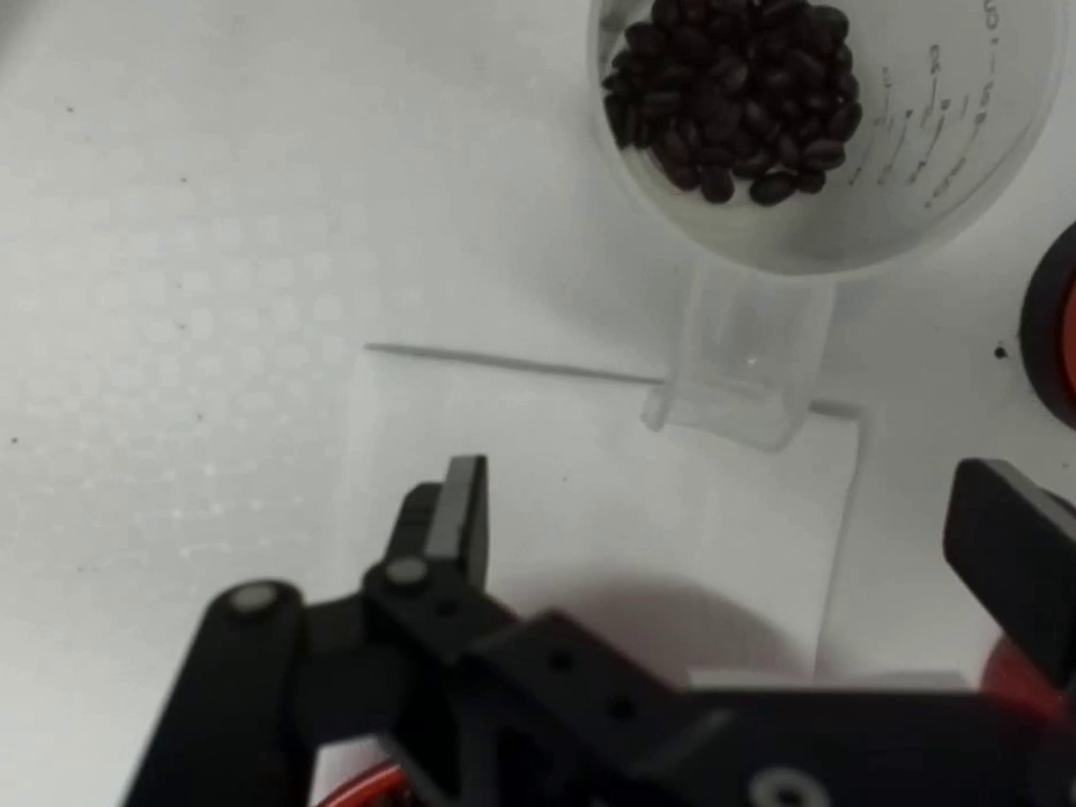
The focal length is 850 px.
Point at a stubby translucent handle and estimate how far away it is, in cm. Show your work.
Position in the image: (735, 392)
Edge pixels: (678, 342), (818, 372)
Apparent size = sqrt((818 - 678)**2 + (372 - 342)**2) = 143 px
Actual size ~ 4.1 cm
Depth = focal length * actual size / apparent size = 850 * 4.1 / 143 = 24.4 cm
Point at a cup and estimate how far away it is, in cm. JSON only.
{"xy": [956, 34], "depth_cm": 17.9}
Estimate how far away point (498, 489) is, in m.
0.250
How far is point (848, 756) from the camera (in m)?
0.087
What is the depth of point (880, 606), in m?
0.260
